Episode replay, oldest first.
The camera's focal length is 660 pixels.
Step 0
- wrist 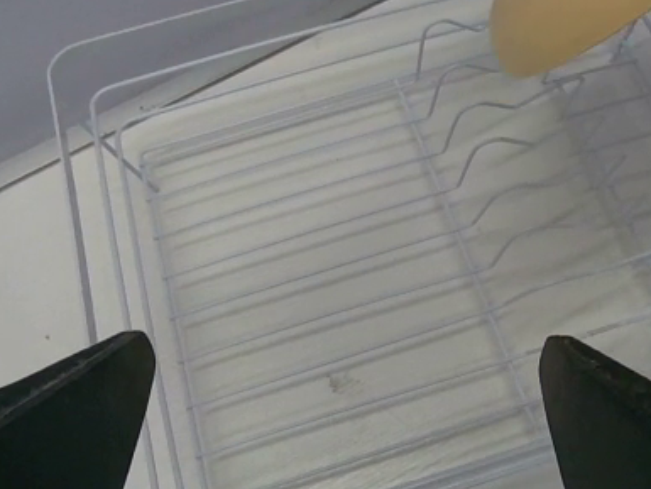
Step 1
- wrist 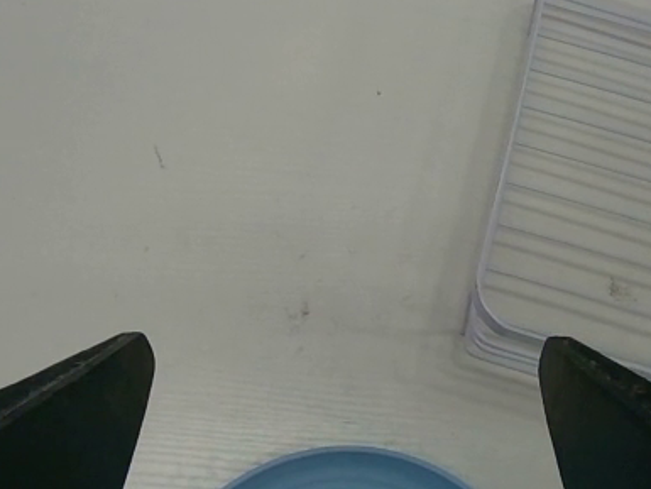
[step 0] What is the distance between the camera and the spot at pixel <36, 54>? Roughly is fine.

0.47 m

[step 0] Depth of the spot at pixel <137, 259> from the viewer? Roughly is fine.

0.47 m

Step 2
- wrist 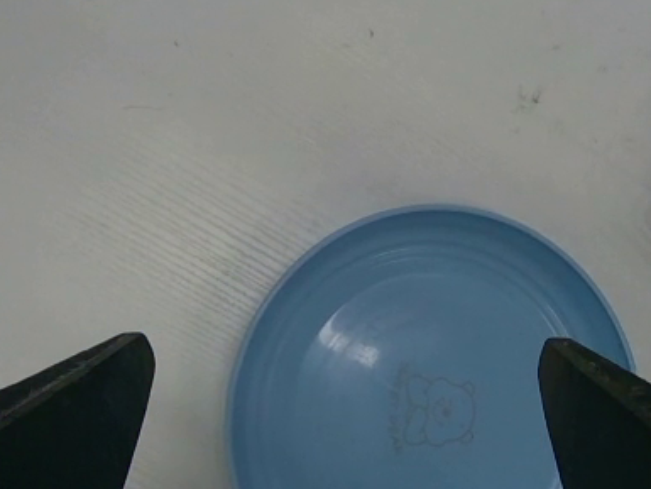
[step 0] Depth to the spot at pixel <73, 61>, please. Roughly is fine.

0.50 m

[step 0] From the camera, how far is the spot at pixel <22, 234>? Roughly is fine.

0.49 m

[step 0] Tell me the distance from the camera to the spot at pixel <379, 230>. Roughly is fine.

0.46 m

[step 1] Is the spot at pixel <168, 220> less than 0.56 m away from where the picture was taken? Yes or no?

yes

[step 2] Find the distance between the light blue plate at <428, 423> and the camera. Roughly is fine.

0.31 m

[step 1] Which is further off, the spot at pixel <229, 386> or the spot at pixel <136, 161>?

the spot at pixel <136, 161>

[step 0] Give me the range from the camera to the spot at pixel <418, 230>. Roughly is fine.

0.46 m

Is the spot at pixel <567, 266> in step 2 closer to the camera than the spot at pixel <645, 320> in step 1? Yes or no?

yes

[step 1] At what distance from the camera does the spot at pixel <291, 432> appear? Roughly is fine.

0.35 m

